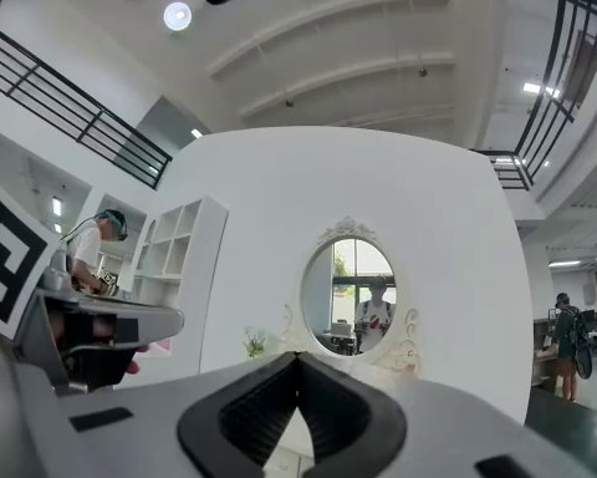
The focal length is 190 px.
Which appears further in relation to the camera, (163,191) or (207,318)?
(163,191)

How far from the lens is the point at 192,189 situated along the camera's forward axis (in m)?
1.982

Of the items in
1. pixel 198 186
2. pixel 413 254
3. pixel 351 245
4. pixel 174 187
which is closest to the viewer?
pixel 413 254

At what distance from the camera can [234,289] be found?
1.122 m

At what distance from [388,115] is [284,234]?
14.891 feet

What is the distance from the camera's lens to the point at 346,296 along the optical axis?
0.857m

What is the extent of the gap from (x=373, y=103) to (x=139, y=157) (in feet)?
16.909

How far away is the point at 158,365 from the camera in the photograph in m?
0.773

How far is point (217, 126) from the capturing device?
15.095ft

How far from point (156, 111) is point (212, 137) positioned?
129.37 inches

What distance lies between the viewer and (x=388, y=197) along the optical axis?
3.109 ft

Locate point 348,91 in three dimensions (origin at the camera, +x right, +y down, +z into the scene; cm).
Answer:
(112.9, -338.0, 369.4)

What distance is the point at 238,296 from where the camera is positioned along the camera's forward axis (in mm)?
1084

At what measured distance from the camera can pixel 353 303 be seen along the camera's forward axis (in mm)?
829

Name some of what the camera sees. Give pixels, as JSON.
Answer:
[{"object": "oval mirror", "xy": [357, 291]}]

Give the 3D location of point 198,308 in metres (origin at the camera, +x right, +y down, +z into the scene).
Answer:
(-0.674, 0.450, 1.107)

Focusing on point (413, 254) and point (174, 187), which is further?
point (174, 187)

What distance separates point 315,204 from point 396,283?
24.93 inches
